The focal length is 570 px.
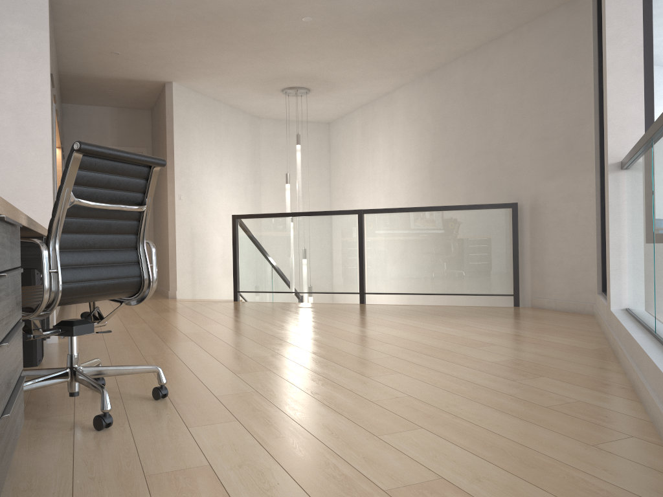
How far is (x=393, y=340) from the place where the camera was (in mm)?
3742

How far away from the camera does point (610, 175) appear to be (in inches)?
137

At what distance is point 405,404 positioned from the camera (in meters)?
2.24

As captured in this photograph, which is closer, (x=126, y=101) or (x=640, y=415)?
(x=640, y=415)

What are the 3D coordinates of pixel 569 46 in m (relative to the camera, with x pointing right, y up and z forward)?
(2.07, 1.75, 4.99)

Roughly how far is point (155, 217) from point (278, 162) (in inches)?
86.4

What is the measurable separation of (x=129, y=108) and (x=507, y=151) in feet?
18.3

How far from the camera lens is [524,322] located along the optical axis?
4437 millimetres

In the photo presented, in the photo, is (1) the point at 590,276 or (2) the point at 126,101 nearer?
(1) the point at 590,276

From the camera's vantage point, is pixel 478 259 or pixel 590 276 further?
pixel 478 259

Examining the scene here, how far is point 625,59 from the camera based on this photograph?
3.45 meters

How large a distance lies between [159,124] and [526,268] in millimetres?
5103

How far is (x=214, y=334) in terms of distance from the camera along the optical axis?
4147mm

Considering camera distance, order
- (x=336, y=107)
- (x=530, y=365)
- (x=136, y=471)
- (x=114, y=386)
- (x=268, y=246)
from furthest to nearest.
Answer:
(x=336, y=107) > (x=268, y=246) > (x=530, y=365) > (x=114, y=386) > (x=136, y=471)

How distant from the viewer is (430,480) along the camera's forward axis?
1.51 m

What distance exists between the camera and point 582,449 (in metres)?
1.71

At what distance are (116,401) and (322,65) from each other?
5.10 metres

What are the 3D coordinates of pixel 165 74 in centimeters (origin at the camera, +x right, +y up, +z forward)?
(-197, 207, 682)

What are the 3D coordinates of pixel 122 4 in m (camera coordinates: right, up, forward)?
(-1.77, 2.07, 4.85)

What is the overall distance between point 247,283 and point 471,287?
2.51m

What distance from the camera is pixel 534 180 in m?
5.40

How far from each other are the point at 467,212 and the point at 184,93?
13.1 ft

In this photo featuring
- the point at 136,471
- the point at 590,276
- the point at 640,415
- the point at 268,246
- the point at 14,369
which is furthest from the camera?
the point at 268,246
